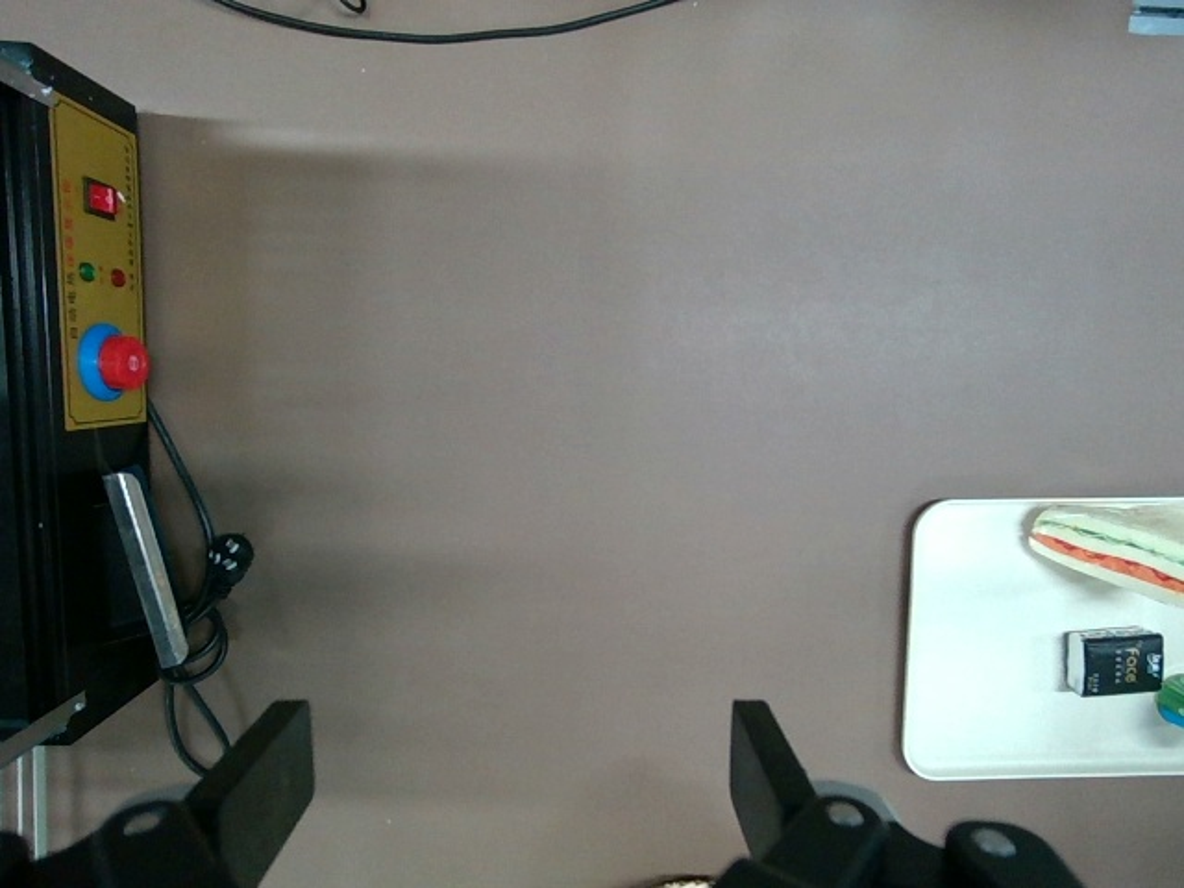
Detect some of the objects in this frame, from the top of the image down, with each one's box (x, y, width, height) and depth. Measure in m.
black control box: [0, 43, 157, 701], 0.464 m
white tray: [903, 500, 281, 281], 0.618 m
sandwich: [1029, 503, 155, 104], 0.519 m

